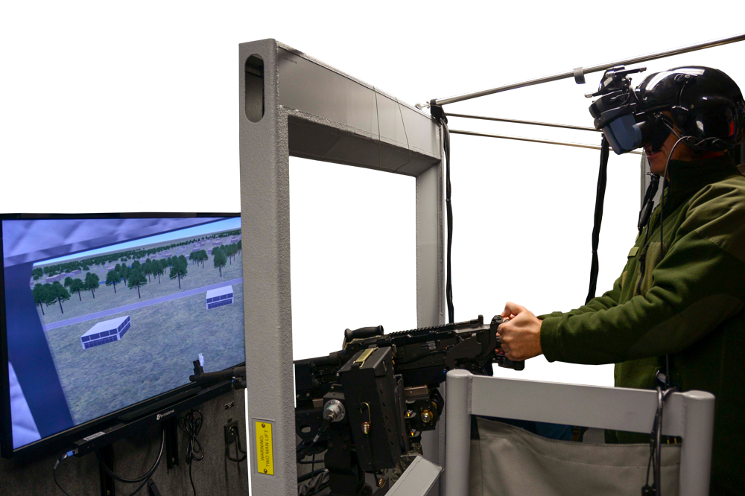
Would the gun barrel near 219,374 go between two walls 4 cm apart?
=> Yes.
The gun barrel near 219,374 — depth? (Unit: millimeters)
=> 1609
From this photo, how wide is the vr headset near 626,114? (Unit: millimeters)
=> 219
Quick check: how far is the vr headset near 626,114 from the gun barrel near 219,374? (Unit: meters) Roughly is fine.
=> 1.41
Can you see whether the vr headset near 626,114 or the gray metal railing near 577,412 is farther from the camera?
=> vr headset
